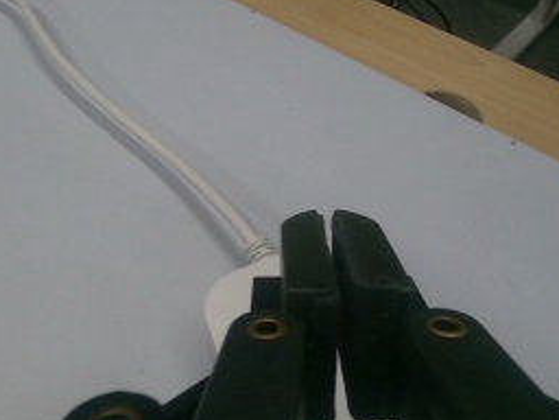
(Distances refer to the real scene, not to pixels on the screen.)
direct distance the spot at pixel (86, 147)–the spot at pixel (188, 12): 5.4 inches
camera range to the spot at pixel (167, 386): 7.6 inches
camera range to the spot at pixel (330, 160): 10.4 inches
larger camera distance the spot at pixel (175, 141) or the spot at pixel (346, 60): the spot at pixel (346, 60)
depth reading for the spot at pixel (477, 103): 12.7 inches
greater camera distance (the spot at pixel (188, 12), the spot at pixel (86, 147)): the spot at pixel (188, 12)
